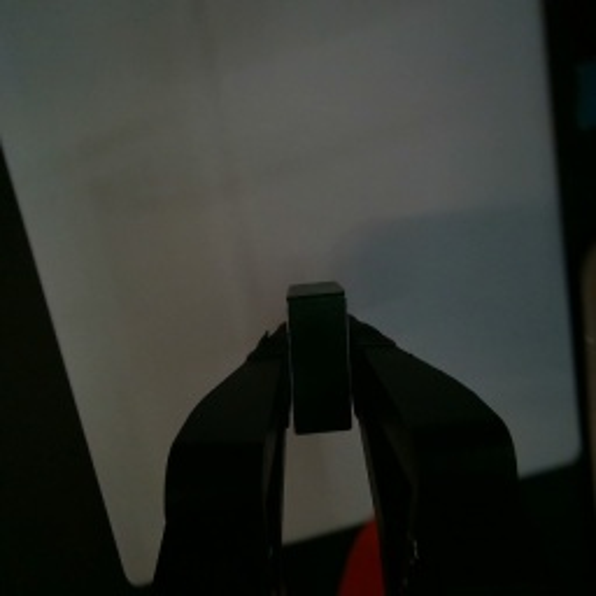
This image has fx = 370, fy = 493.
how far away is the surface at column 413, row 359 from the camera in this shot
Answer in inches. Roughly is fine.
4 in.
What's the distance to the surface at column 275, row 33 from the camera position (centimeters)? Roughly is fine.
17 cm.
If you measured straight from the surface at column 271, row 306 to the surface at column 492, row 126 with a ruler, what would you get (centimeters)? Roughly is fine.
13 cm.
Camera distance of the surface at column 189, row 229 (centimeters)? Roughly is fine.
18 cm.
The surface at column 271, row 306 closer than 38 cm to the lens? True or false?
True.
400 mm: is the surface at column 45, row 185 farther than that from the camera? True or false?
False.
